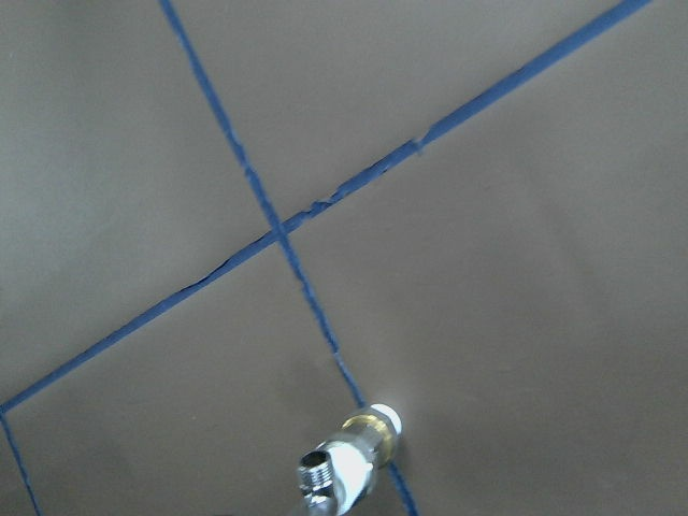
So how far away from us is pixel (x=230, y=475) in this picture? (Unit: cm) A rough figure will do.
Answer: That's 43 cm.
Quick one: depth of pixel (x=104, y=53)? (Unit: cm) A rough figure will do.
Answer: About 45 cm from the camera.
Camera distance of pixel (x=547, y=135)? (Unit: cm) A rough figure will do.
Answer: The depth is 32 cm.
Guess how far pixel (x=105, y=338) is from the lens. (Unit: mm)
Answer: Roughly 470 mm from the viewpoint.
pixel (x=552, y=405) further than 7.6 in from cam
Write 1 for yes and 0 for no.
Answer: 1
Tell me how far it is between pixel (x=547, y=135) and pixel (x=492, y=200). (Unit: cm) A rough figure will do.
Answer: 5 cm
